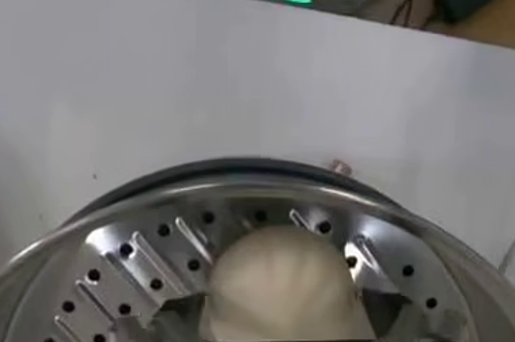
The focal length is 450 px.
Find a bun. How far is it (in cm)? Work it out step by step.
Pixel: (280, 287)
Edge pixels: (209, 284), (350, 282)
Span in pixels = √((350 - 209)² + (284 - 282)²) = 141 px
True span ≈ 7.6 cm
Distance from the camera = focal length · true span / span in pixels = 450 · 7.6 / 141 = 24.3 cm
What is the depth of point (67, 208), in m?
0.380
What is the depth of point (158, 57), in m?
0.361
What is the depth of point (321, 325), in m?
0.233
